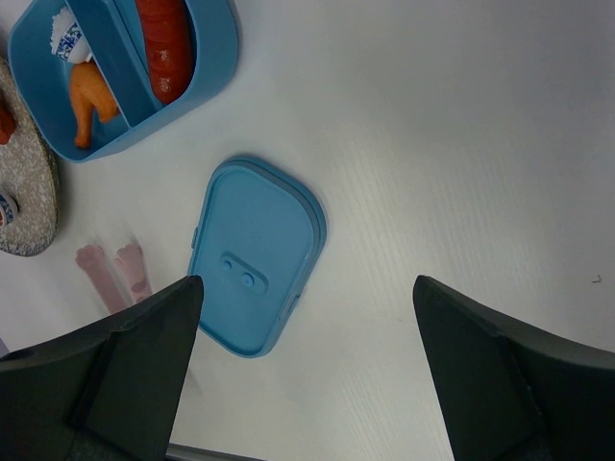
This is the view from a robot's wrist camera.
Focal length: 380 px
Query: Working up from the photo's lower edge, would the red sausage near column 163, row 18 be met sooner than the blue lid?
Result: no
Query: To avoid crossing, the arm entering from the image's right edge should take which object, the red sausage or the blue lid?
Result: the blue lid
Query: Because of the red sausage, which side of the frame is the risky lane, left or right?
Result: left
